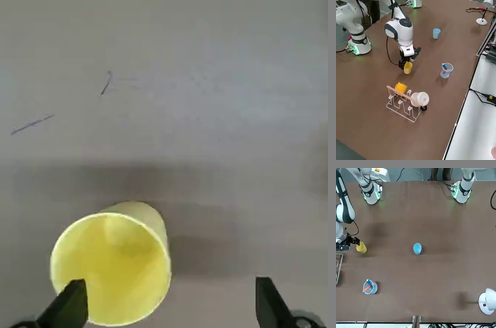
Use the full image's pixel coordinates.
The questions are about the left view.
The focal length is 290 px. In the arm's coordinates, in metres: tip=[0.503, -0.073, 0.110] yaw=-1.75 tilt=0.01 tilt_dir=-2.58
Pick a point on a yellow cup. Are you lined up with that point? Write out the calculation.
Yellow cup: pixel (110, 262)
Spot straight below the gripper: (180, 224)
Offset right in the image: about -0.058 m
Offset up in the image: about -0.025 m
Image right, in the arm's axes = (cos(yaw), sin(yaw)) = (cos(-1.75), sin(-1.75)) = (-0.178, -0.984)
Image up, in the arm's axes = (-sin(yaw), cos(yaw)) = (0.984, -0.178)
Move = offset right * image right + offset up * image up = -0.058 * (-0.178, -0.984) + (-0.025) * (0.984, -0.178) = (-0.014, 0.062) m
Goal = tip + move = (0.503, -0.073) + (-0.014, 0.062) = (0.489, -0.011) m
Length of the move = sqrt((-0.014)^2 + 0.062^2) = 0.064 m
Lined up (within 0.02 m)? 0.064 >= 0.02, so no
